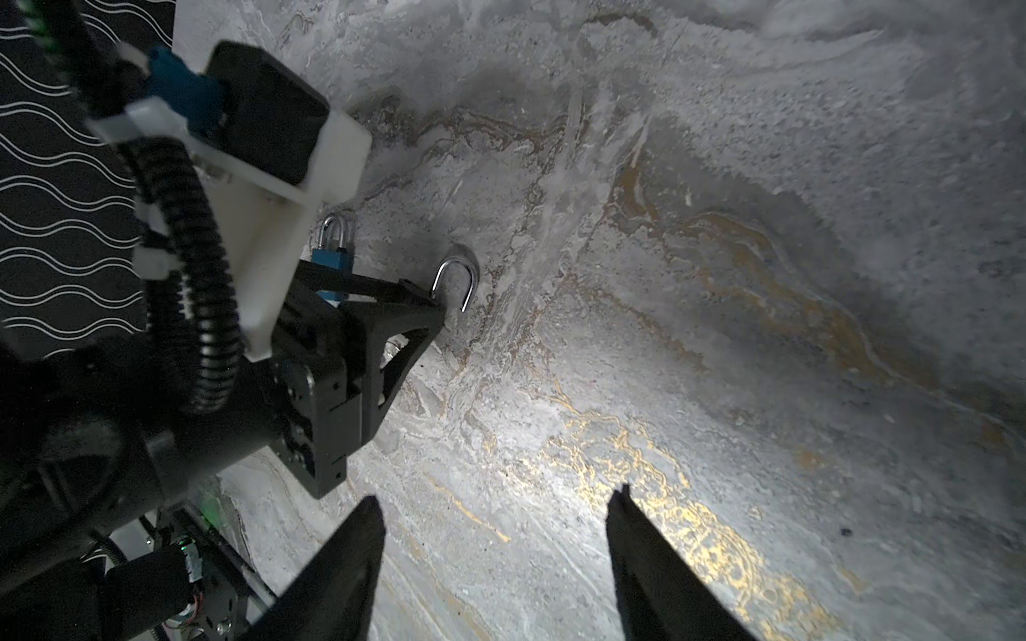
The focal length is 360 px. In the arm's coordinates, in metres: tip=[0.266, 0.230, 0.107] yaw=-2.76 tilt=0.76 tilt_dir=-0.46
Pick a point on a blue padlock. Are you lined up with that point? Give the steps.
Blue padlock: pixel (340, 255)
Spot straight below the gripper: (596, 433)
Gap right in the picture ≈ -0.183 m
Gap up in the picture ≈ 0.103 m
Picture right, in the arm's axes = (cos(yaw), sin(yaw)) = (cos(-2.76), sin(-2.76)) = (-0.928, -0.372)
Picture up, in the arm's axes = (-sin(yaw), cos(yaw)) = (0.372, -0.928)
Move = gap right × picture right + gap up × picture up = -0.183 × (-0.928, -0.372) + 0.103 × (0.372, -0.928) = (0.208, -0.028) m
Goal = tip + move = (0.266, 0.230) + (0.208, -0.028) = (0.474, 0.202) m
Length of the move = √(0.208² + (-0.028)²) = 0.210 m
Lined up (within 0.02 m)? 0.210 ≥ 0.02, so no
